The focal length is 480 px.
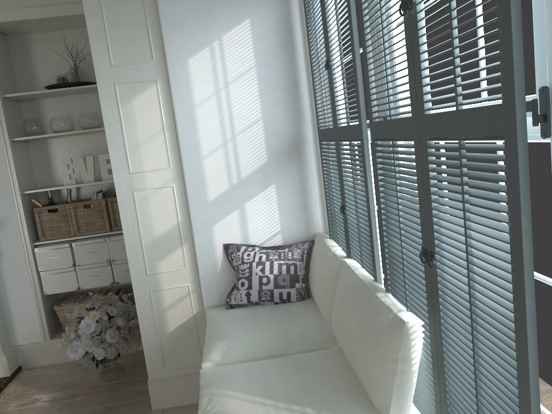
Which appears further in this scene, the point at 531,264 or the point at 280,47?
the point at 280,47

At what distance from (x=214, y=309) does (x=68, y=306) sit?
5.35ft

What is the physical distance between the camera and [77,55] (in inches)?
149

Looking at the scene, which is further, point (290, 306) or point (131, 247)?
point (131, 247)

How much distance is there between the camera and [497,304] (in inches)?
39.0

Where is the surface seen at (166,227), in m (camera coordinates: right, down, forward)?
(-0.65, 0.12, 2.83)

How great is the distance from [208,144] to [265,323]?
3.49 ft

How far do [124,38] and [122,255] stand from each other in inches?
68.7

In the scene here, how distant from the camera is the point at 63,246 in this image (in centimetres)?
369

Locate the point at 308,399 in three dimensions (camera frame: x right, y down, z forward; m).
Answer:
(0.11, 0.67, 1.67)

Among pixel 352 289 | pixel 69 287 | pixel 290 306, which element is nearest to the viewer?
pixel 352 289

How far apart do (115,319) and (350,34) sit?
2.50 meters

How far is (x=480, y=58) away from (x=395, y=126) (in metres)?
0.50

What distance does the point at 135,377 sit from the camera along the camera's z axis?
11.2 feet

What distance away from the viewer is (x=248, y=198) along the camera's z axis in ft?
9.24

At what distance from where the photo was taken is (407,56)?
1.28 meters

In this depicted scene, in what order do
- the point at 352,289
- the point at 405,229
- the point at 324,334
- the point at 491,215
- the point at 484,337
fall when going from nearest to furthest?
1. the point at 491,215
2. the point at 484,337
3. the point at 405,229
4. the point at 352,289
5. the point at 324,334

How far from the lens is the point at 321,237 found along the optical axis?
9.03ft

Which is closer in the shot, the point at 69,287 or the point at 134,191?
the point at 134,191

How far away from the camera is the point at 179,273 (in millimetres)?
2868

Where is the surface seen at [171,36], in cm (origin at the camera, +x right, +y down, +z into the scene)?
(-58, -94, 265)

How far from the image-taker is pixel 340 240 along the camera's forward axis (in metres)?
2.42

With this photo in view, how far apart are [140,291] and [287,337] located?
108 centimetres
